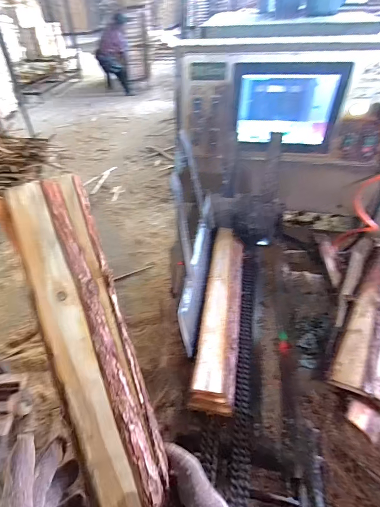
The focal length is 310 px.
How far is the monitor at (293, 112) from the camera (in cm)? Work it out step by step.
Endpoints: (234, 91), (346, 91)
Physical size ≈ 31.4 cm
Apparent size = 346 - 234 = 112 px
Depth = focal length * physical size / apparent size = 310 * 31.4 / 112 = 86.9 cm
